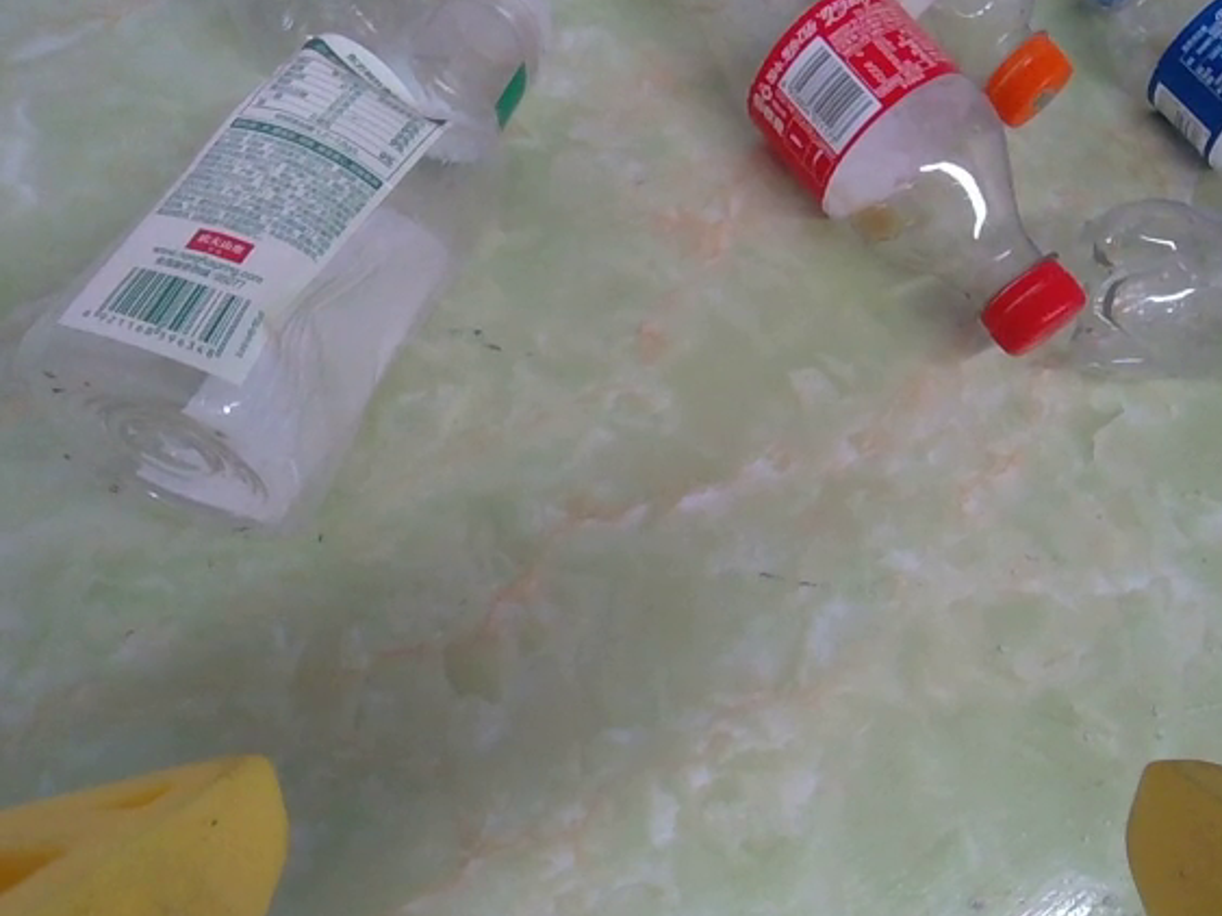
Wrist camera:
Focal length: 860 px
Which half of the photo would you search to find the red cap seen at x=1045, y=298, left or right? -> right
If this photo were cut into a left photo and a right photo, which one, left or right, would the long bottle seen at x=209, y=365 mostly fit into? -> left
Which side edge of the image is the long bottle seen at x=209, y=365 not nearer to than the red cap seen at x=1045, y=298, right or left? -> right
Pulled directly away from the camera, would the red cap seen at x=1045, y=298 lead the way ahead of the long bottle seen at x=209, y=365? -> yes
